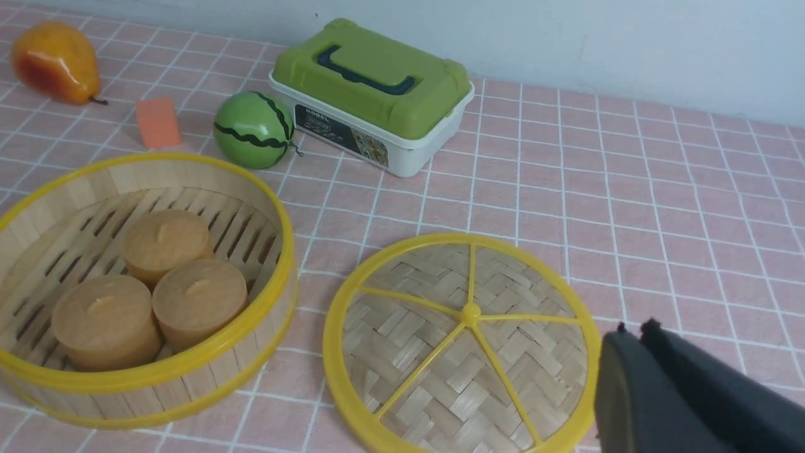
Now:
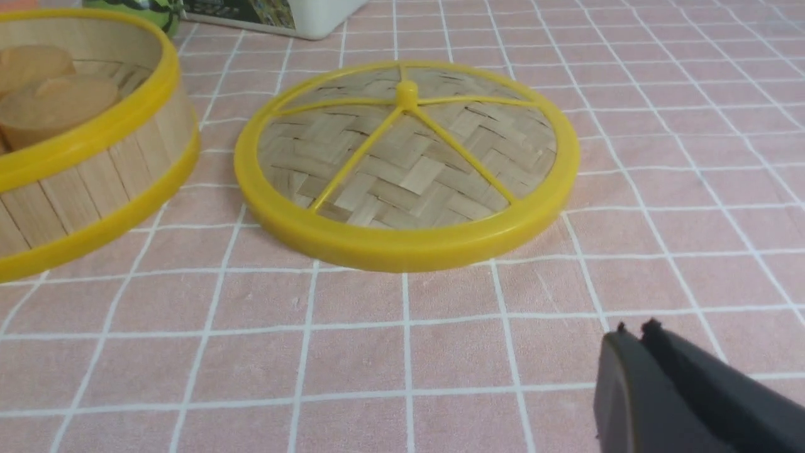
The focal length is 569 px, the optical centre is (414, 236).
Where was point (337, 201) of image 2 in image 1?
[398, 413]
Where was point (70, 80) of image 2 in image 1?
[210, 278]
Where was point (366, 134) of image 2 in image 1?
[431, 347]
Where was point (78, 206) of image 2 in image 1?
[204, 384]
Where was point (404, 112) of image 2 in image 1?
[465, 328]
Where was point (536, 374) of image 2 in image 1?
out of view
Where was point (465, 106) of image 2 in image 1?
[517, 325]
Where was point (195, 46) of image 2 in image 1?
[301, 166]
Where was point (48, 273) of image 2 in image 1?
[172, 425]
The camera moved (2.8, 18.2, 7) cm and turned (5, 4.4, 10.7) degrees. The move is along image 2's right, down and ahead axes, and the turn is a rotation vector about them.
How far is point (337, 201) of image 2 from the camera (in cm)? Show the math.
Match in image 1: (398, 413)
Lens distortion: small
Without the rotation = (398, 413) rotated by (-5, -4.4, -10.7) degrees = (392, 474)
Parallax in y = 474 - 201 = 273 px
Pixels from centre = 474 - 236 = 238 px
Depth = (focal length * move down - pixels from centre * move ahead) / parallax = (569 * 18.2 - 238 * 7) / 273 = (10355.8 - 1666) / 273 = 8689.8 / 273 = 31.8 cm
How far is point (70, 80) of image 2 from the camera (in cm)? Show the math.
Match in image 1: (210, 278)
Lens distortion: small
Without the rotation = (210, 278) rotated by (-5, -4.4, -10.7) degrees = (173, 373)
Parallax in y = 373 - 80 = 293 px
Pixels from centre = 373 - 236 = 137 px
Depth = (focal length * move down - pixels from centre * move ahead) / parallax = (569 * 18.2 - 137 * 7) / 293 = (10355.8 - 959) / 293 = 9396.8 / 293 = 32.1 cm
